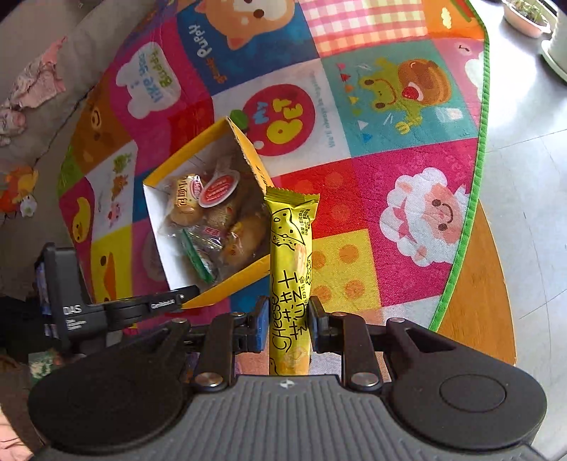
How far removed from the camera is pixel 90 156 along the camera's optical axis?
46.2 cm

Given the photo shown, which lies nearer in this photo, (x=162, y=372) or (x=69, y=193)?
(x=162, y=372)

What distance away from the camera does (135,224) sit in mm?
430

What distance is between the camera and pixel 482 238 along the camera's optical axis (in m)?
0.261

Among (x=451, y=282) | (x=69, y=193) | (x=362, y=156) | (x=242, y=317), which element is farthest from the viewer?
(x=69, y=193)

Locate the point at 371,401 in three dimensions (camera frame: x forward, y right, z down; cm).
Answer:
(4.8, 1.8, 3.6)

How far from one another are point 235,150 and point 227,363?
0.316 metres

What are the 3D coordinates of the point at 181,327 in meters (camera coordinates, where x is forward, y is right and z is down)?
(0.083, -0.037, 0.031)

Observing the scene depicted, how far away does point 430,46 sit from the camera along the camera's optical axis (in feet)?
0.989

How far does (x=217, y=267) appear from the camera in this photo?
0.316 metres

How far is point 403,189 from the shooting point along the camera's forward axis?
0.298m

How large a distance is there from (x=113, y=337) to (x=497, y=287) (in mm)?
430

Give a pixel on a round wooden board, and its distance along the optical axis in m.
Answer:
(486, 283), 0.252 m

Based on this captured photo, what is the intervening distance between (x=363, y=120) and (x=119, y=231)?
47.5 cm

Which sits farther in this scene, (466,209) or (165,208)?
(165,208)

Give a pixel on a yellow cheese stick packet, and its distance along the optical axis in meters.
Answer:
(291, 248), 0.126 meters

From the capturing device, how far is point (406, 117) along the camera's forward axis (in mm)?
309

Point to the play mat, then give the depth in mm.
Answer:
[407,170], 300 mm

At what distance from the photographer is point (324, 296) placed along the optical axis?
12.27 inches

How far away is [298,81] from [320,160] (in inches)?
5.92

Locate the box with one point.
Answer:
(255, 159)
